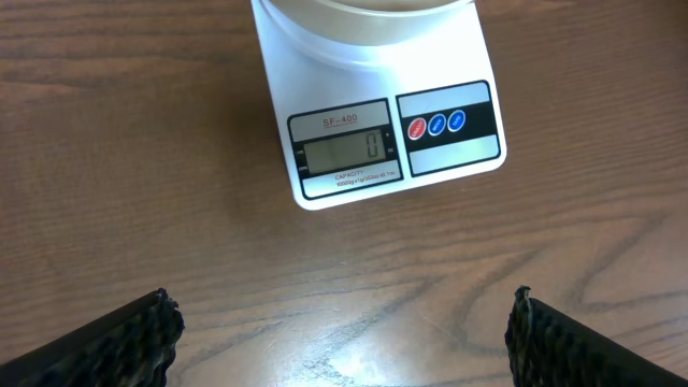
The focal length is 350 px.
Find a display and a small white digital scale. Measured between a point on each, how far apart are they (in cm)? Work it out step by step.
Display: pixel (347, 151), depth ~ 22.6 cm
Small white digital scale: pixel (388, 113), depth ~ 23.0 cm
Offset in the image plane ~ 3.7 cm
Depth offset = 23.0 - 22.6 = 0.4 cm
Straight-line distance = sqrt(offset in the image plane**2 + depth offset**2) = sqrt(3.7**2 + 0.4**2) = 3.7 cm
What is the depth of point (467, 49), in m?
0.238
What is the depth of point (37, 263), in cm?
21.6
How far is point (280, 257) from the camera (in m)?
0.234
